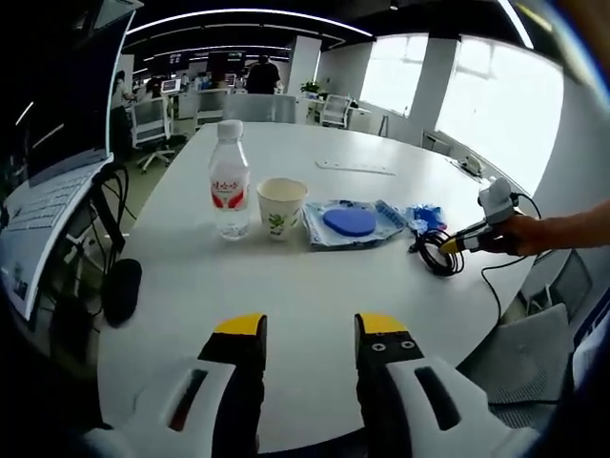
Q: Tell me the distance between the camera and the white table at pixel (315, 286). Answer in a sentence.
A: The white table at pixel (315, 286) has a depth from the camera of 26.2 cm.
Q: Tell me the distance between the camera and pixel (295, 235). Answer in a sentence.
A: Pixel (295, 235) has a depth from the camera of 33.3 cm.
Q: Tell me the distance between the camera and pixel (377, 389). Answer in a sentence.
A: Pixel (377, 389) has a depth from the camera of 5.0 cm.
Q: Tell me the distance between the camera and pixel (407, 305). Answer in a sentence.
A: Pixel (407, 305) has a depth from the camera of 25.5 cm.
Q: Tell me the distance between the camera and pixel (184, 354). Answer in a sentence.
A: Pixel (184, 354) has a depth from the camera of 15.3 cm.
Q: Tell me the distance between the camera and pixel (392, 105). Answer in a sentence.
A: Pixel (392, 105) has a depth from the camera of 313.8 cm.
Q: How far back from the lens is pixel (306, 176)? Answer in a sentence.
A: The distance from the camera to pixel (306, 176) is 51.2 cm.
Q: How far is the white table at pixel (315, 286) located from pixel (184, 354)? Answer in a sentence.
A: As the crow flies, the white table at pixel (315, 286) to pixel (184, 354) is 18.8 cm.
